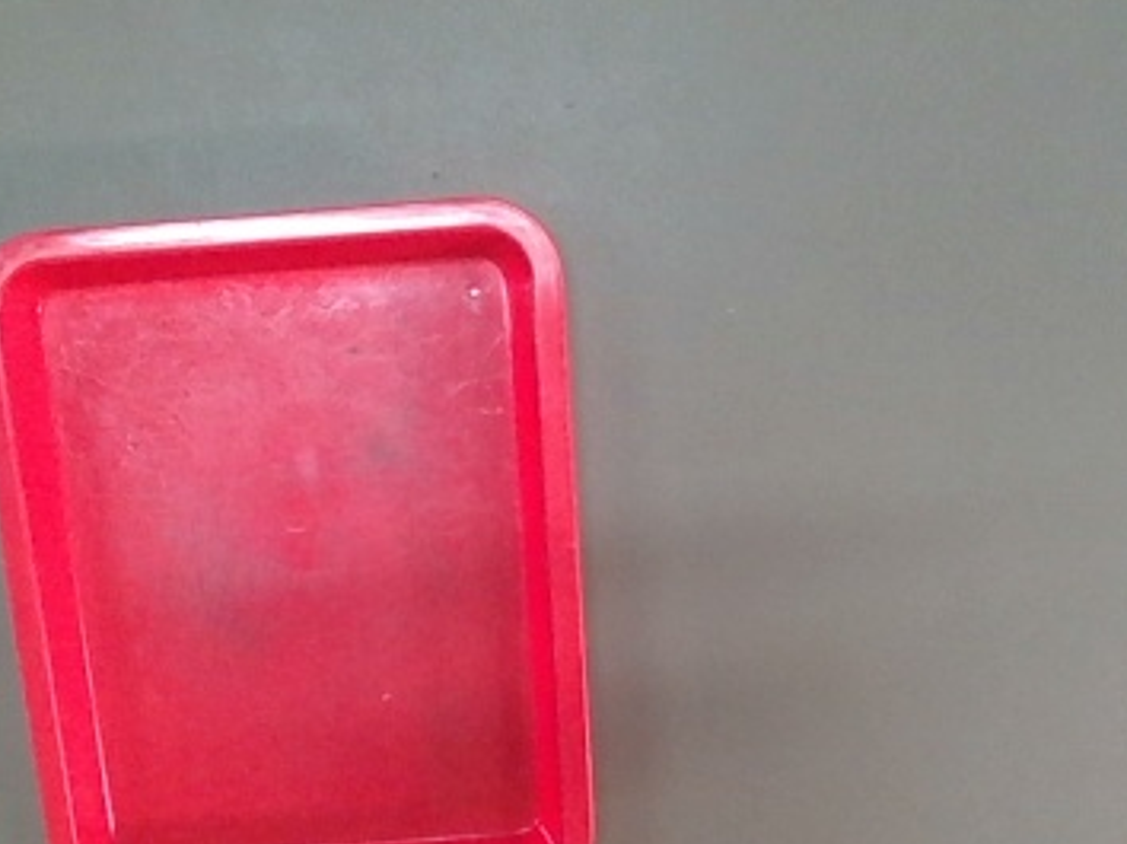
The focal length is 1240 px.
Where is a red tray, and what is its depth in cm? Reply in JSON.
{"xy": [284, 558], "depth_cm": 59.5}
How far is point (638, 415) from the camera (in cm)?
58.3
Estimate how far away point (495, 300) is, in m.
0.569
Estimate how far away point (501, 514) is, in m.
0.591
